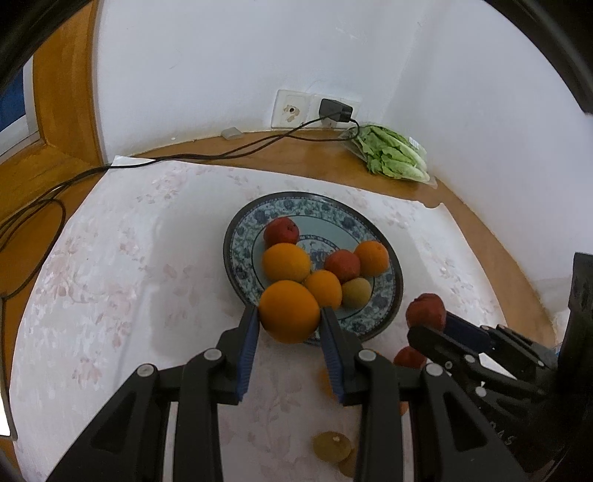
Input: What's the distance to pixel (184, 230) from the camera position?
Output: I'd say 21.0 cm.
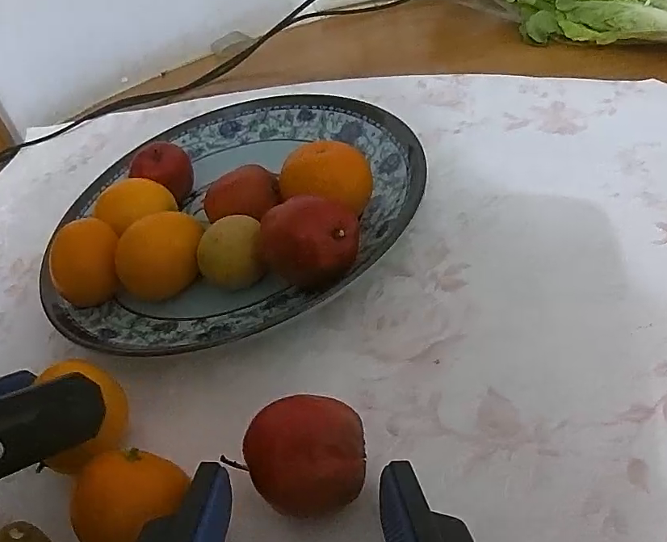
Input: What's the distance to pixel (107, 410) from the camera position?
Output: I'd say 13.0 cm.
